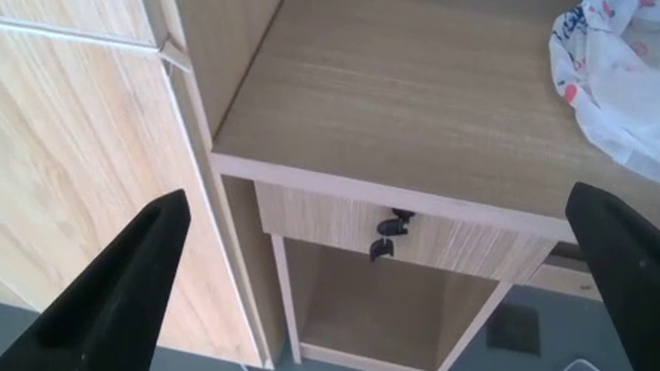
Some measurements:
farther from camera (the spot at column 236, row 0 vs the spot at column 381, row 5) = The spot at column 381, row 5.
farther from camera (the spot at column 289, row 258 vs the spot at column 312, row 239) = The spot at column 289, row 258.
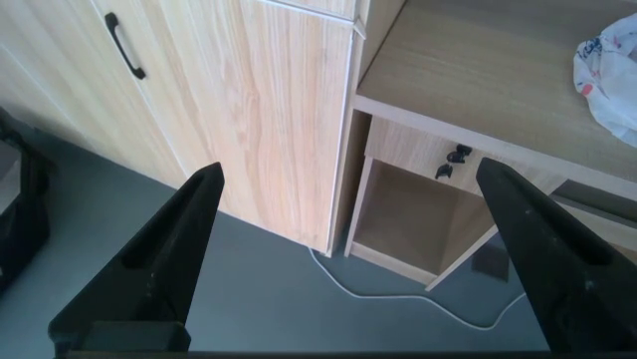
farther from camera (the spot at column 286, row 74 vs the spot at column 199, row 110) = The spot at column 199, row 110.
farther from camera (the spot at column 316, row 15 vs the spot at column 243, row 302) = The spot at column 243, row 302.
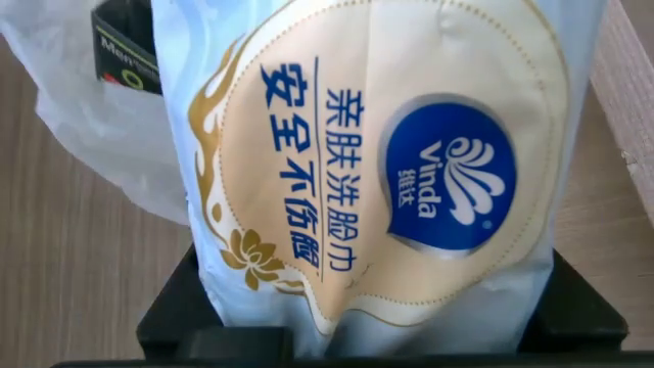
farther from camera (the spot at column 51, row 99 vs the spot at column 175, row 197) = The spot at column 175, row 197.
